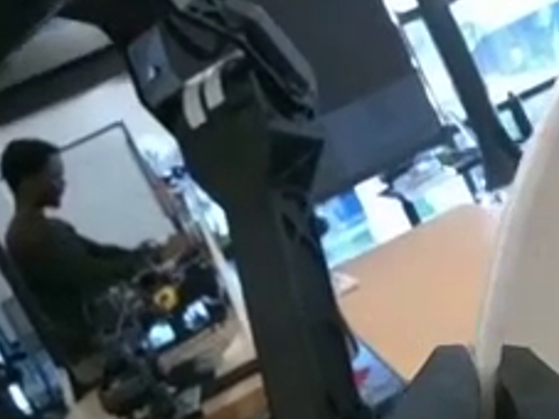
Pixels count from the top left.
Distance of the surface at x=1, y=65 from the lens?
20.7 centimetres
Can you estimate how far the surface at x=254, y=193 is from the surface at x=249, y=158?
1.9 centimetres
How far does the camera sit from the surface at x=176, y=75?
46.0 centimetres
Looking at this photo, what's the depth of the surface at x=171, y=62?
45.8 centimetres
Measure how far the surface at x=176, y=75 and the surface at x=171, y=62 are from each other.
0.7 centimetres
